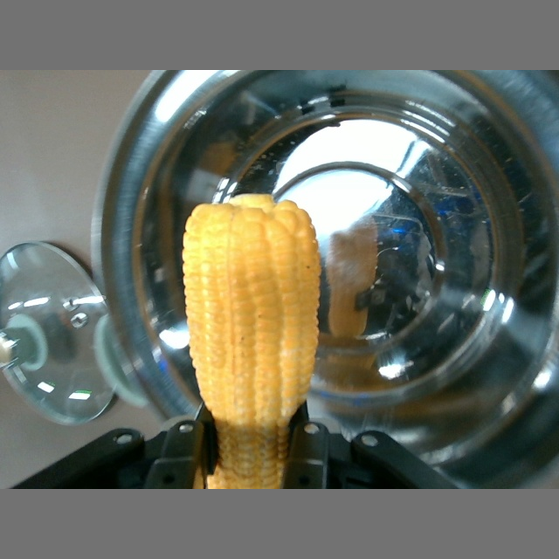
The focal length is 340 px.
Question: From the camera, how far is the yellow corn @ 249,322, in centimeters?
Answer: 10.9 centimetres.

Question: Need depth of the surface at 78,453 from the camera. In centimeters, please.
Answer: 10.3 centimetres.

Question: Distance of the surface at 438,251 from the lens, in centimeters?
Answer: 23.4 centimetres.

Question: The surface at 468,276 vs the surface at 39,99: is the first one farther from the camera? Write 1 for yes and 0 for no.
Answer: 0

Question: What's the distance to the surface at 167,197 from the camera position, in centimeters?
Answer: 23.6 centimetres.

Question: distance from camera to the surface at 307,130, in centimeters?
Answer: 24.7 centimetres.

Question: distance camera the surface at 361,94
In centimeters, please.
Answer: 22.1 centimetres.

